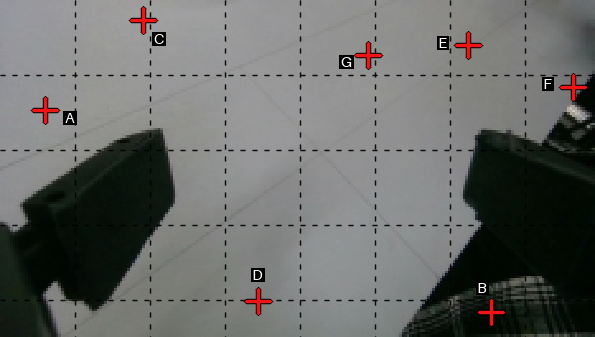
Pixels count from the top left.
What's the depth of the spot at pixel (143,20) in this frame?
Maybe 23.2cm.
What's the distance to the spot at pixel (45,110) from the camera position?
Depth: 17.9cm.
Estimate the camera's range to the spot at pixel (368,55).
It's roughly 27.2cm from the lens.
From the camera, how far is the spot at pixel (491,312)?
17.6cm or so.
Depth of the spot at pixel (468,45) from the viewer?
It's about 31.6cm away.
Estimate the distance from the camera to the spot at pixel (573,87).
Roughly 32.1cm.
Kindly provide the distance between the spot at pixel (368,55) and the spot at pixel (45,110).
~24.1cm
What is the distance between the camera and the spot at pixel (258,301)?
It's about 15.6cm away.
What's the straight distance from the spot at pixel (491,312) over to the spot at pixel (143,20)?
Best guess: 30.9cm.
